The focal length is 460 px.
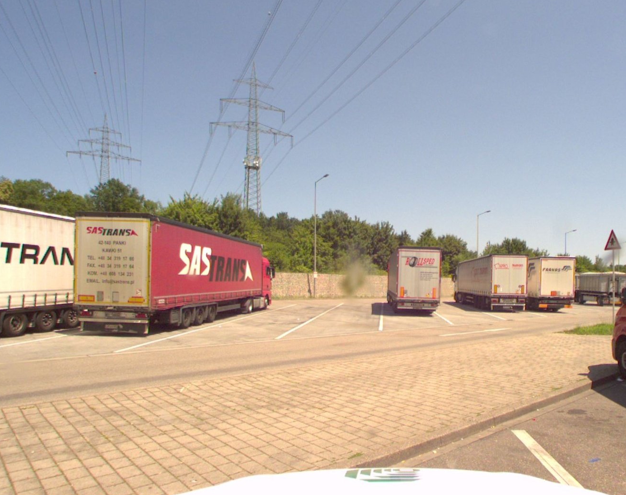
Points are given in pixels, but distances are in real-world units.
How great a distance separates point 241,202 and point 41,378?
41.8 metres

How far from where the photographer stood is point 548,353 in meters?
9.61

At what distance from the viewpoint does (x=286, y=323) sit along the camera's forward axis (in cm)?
2101

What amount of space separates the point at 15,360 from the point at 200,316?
28.7 ft

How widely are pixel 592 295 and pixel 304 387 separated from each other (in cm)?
4767

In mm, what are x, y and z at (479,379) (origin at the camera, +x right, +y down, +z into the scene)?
(2703, 2096, 6986)

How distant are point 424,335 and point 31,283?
43.1 feet

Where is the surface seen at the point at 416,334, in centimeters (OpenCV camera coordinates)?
(383, 310, 1619)

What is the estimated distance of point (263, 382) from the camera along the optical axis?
7.18 metres

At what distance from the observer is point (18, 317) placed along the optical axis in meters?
16.2

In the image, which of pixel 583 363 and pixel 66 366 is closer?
pixel 583 363

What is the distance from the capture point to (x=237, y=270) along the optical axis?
80.2ft

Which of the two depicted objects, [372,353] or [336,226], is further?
[336,226]

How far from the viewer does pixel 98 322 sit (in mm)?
16184

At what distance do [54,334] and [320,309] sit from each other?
17.7 meters

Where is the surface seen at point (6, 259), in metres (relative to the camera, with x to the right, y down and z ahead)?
(-9.23, 0.44, 15.72)

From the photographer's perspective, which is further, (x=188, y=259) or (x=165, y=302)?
(x=188, y=259)

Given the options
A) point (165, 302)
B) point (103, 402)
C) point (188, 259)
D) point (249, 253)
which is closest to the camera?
point (103, 402)

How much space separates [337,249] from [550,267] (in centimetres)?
2901

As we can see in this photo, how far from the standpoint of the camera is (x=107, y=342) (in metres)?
15.0

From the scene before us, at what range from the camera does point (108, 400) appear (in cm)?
615

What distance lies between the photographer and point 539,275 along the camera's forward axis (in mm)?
30524

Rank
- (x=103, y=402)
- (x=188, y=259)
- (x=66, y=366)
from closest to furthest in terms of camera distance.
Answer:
1. (x=103, y=402)
2. (x=66, y=366)
3. (x=188, y=259)
